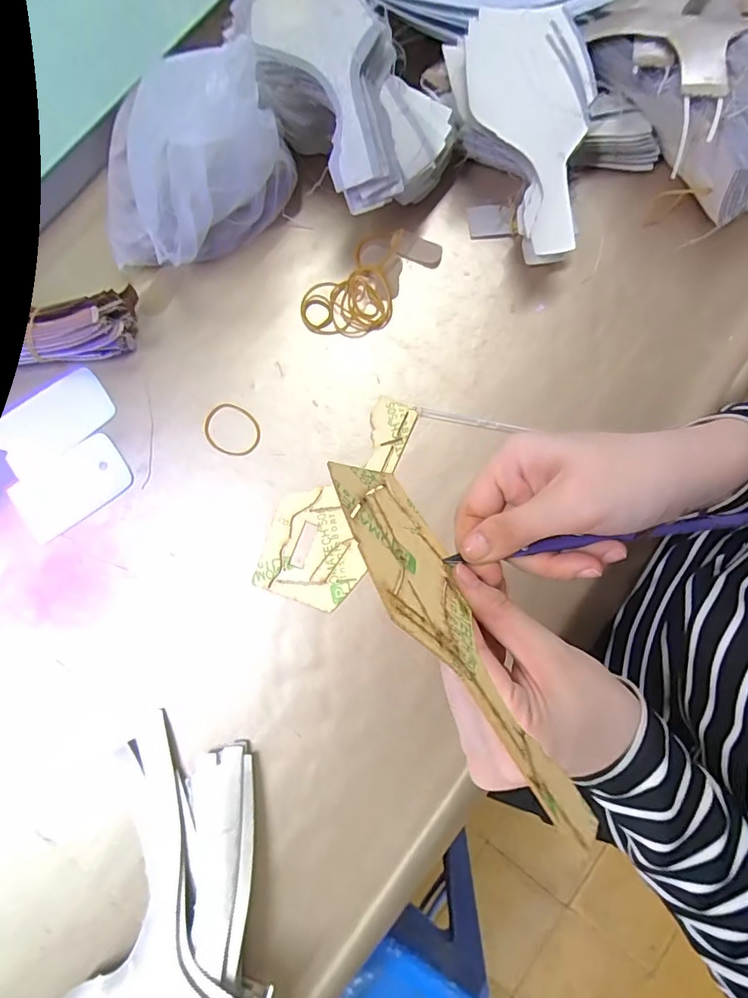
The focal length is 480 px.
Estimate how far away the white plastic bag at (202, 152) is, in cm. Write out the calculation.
Edges: (205, 48), (205, 261)
Real size ≈ 14.9 cm
Size in the image = 261 − 48 = 213 px
Distance = focal length × real size / size in the image = 480 × 14.9 / 213 = 33.6 cm
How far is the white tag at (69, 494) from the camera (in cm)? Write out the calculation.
Edges: (21, 518), (120, 453)
Real size ≈ 9.1 cm
Size in the image = √((120 − 21)² + (518 − 453)²) = 118 px
Distance = focal length × real size / size in the image = 480 × 9.1 / 118 = 37.0 cm
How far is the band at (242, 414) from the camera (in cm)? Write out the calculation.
Edges: (202, 430), (261, 430)
Real size ≈ 4.5 cm
Size in the image = 261 − 202 = 59 px
Distance = focal length × real size / size in the image = 480 × 4.5 / 59 = 36.6 cm
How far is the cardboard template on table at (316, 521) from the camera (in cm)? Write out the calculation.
Edges: (381, 398), (308, 605)
Real size ≈ 16.6 cm
Size in the image = √((381 − 308)² + (605 − 398)²) = 219 px
Distance = focal length × real size / size in the image = 480 × 16.6 / 219 = 36.4 cm
